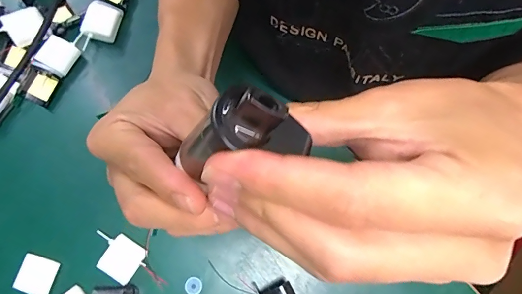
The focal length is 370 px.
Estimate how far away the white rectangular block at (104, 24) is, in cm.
42.1
